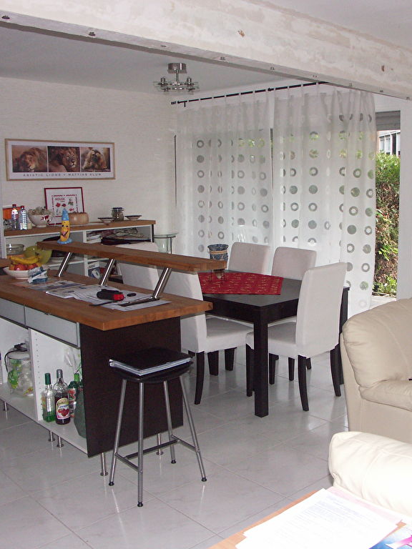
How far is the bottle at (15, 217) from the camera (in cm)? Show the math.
Endpoints: (14, 204), (14, 229)
Physical span ≈ 21.6 cm
Apparent span = 229 - 204 = 25 px
Focal length ≈ 590 px
Distance = focal length · physical span / apparent span = 590 · 21.6 / 25 = 509.8 cm
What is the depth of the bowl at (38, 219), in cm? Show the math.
Endpoints: (29, 218), (50, 218)
Physical span ≈ 19.1 cm
Apparent span = 50 - 29 = 21 px
Distance = focal length · physical span / apparent span = 590 · 19.1 / 21 = 536.6 cm
